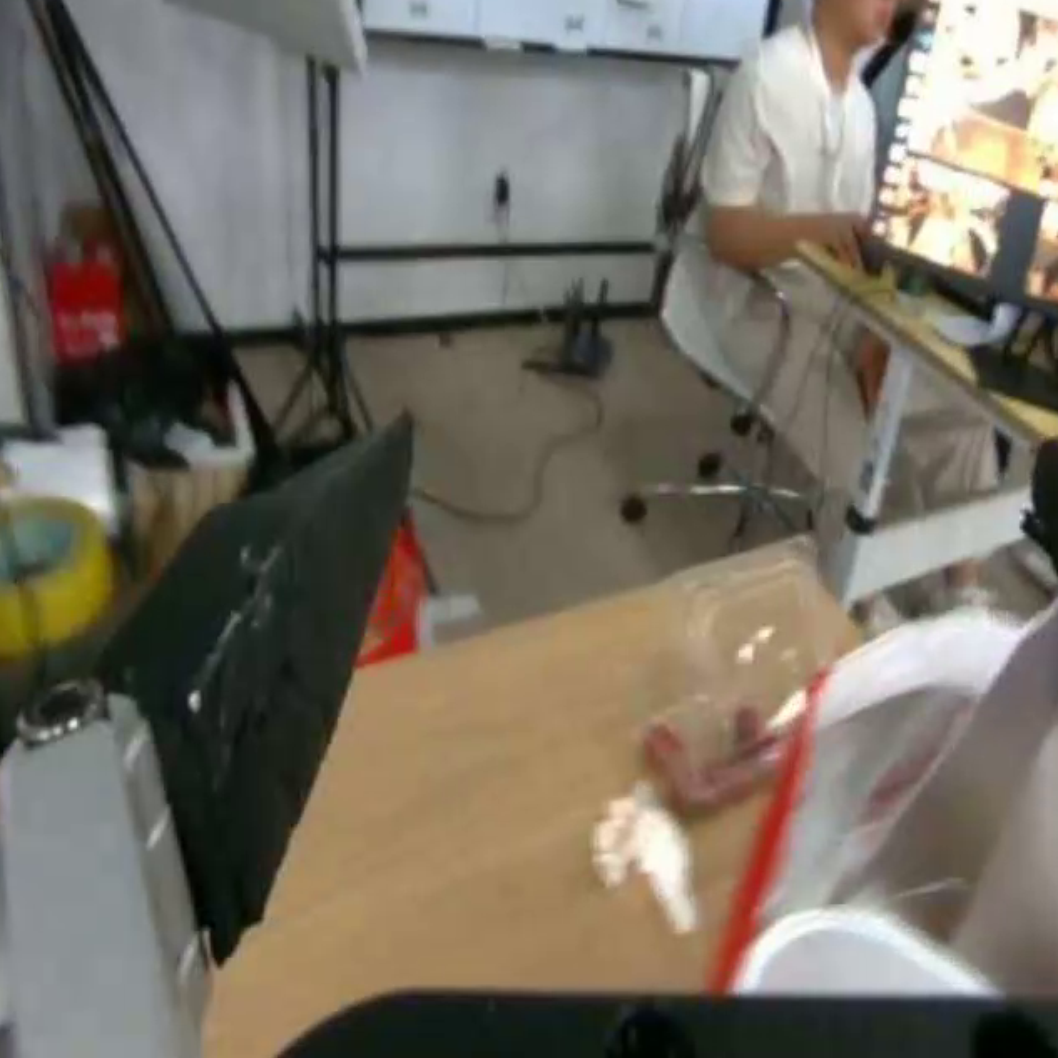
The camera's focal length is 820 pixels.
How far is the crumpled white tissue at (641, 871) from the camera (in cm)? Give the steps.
True size ~ 5.6 cm
Edges: (612, 889), (688, 844)
Size in pixels = sqrt((688 - 612)**2 + (889 - 844)**2) = 88 px
Depth = focal length * true size / size in pixels = 820 * 5.6 / 88 = 52.2 cm
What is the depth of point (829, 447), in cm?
170.8
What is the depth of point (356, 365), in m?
2.714
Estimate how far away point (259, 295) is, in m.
2.680
